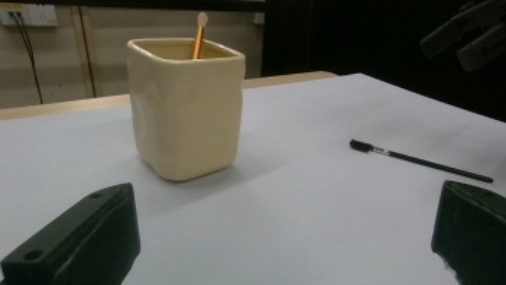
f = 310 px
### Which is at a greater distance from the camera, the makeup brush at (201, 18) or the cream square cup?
the makeup brush

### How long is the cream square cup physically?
13.7 cm

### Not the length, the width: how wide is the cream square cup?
9.6 cm

